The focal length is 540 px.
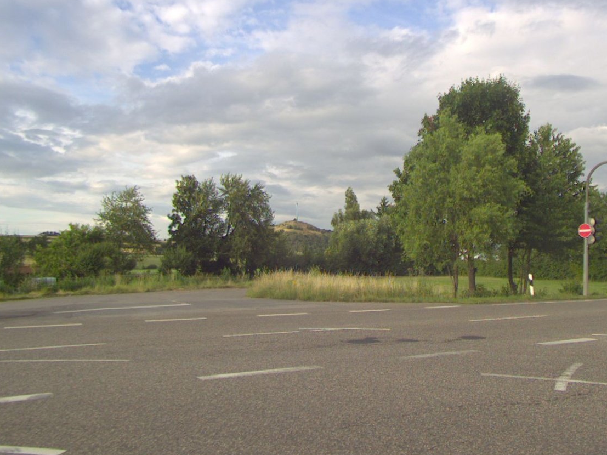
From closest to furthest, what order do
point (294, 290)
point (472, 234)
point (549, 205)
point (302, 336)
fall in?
point (302, 336) → point (294, 290) → point (472, 234) → point (549, 205)

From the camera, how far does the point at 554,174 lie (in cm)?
2842

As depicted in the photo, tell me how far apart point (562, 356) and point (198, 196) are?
68520 millimetres

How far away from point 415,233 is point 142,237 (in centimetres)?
4782

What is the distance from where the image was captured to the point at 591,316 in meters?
13.5

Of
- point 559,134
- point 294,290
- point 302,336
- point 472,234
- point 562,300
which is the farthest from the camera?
point 559,134

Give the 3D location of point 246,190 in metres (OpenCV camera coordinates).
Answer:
(-8.28, -5.18, 79.30)

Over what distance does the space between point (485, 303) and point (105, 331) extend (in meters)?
12.1

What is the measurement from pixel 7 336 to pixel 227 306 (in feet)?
24.2

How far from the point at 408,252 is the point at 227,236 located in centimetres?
5171

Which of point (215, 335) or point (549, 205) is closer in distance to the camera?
point (215, 335)

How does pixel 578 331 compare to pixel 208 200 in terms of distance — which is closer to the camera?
pixel 578 331

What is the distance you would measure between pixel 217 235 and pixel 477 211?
54021 millimetres

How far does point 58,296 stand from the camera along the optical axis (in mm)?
22212

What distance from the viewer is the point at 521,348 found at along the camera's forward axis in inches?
329

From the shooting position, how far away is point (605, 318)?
1280 centimetres

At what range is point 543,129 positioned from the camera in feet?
97.9

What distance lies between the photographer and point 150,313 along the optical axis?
14.4 m

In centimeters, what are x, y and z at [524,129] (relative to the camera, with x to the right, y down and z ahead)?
(1333, -570, 3236)

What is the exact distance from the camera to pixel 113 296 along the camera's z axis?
2205cm

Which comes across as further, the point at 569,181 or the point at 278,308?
the point at 569,181

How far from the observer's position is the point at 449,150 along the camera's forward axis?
26756mm

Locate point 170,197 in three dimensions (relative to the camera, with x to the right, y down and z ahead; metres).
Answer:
(-18.44, -4.02, 75.46)
